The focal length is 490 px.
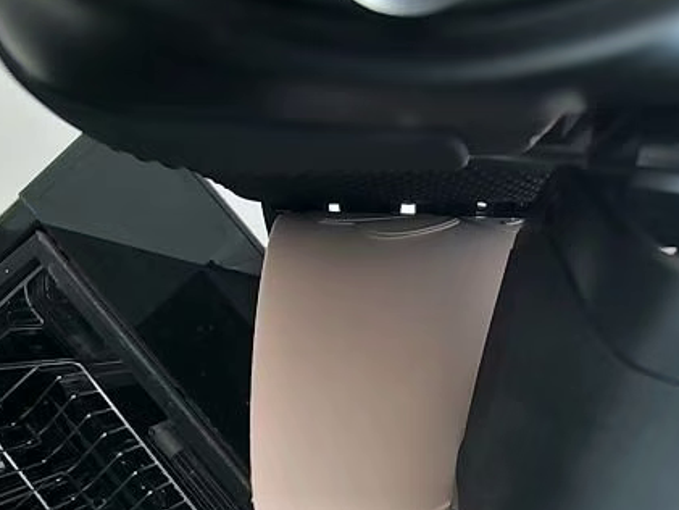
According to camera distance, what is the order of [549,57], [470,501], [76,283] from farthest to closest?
[76,283], [470,501], [549,57]

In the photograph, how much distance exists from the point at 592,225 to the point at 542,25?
0.084 ft

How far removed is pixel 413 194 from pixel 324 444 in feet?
0.17

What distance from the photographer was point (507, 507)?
2.87 inches

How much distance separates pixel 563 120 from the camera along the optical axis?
0.203 ft

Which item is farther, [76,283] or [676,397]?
[76,283]

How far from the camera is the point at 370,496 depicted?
0.298ft

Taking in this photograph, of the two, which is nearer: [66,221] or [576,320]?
[576,320]

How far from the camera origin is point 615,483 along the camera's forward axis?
60 millimetres

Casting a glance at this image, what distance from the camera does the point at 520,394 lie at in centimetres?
7.0

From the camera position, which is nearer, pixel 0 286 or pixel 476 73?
pixel 476 73

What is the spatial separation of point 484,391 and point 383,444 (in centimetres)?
2.3

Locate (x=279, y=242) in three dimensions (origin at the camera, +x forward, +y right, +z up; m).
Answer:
(0.105, -0.012, 0.002)

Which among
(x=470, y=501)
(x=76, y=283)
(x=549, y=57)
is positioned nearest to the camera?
(x=549, y=57)

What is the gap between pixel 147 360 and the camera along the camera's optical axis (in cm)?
34.5

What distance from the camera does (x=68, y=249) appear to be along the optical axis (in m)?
0.36

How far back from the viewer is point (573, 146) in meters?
0.07

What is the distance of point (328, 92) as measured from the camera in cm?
5.2

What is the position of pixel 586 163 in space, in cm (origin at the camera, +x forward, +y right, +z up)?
(6.1, 3.2, 1.2)

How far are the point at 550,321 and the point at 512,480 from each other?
0.03 meters

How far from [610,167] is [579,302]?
1.7cm

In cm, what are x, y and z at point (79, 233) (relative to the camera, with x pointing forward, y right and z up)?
(36.0, -17.2, 1.3)

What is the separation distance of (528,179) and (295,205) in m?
0.05
